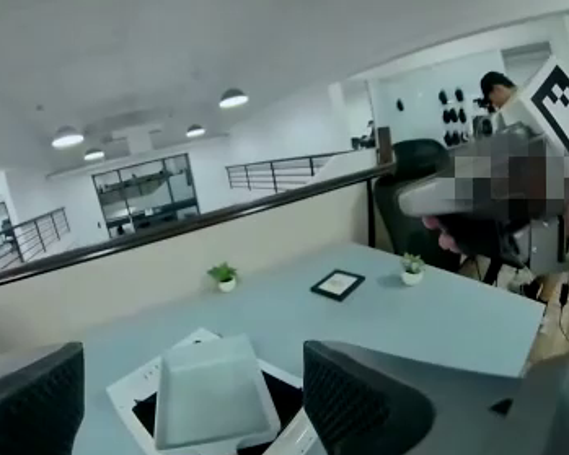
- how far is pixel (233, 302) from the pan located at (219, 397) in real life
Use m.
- 0.46 metres.
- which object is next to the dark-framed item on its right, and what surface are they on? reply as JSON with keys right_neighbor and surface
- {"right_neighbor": "small potted plant", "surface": "table"}
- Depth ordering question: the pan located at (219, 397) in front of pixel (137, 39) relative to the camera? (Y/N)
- Y.
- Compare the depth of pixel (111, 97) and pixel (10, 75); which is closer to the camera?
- Pixel (10, 75).
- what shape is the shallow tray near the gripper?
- It's roughly rectangular with raised sides.
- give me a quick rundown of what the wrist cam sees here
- The view is tilted and looks over a pale blue-grey table with a shallow light-coloured tray, two small potted plants and a dark-framed item on it. Two dark gripper fingers show at the bottom edge. Behind the table there's a low partition, railings, ceiling lamps and a person in a dark cap at the upper right.
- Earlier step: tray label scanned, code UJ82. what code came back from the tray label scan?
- The tray label scan came back as UJ82.
